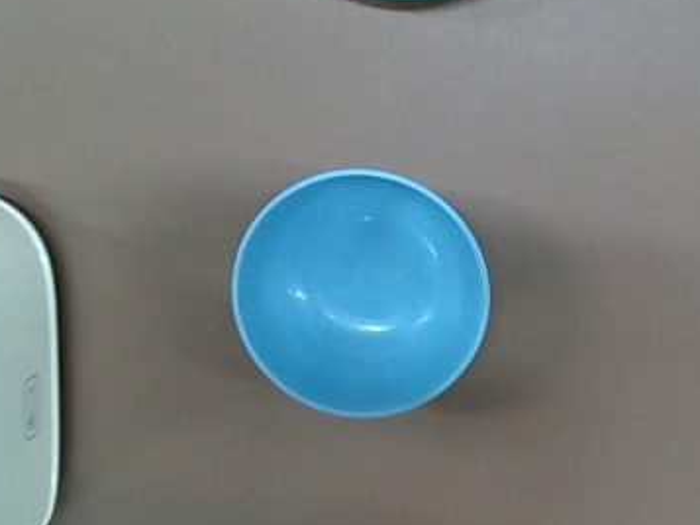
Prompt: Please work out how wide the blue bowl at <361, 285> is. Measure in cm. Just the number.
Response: 13.5

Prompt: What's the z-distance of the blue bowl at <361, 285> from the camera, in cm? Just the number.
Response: 43.8

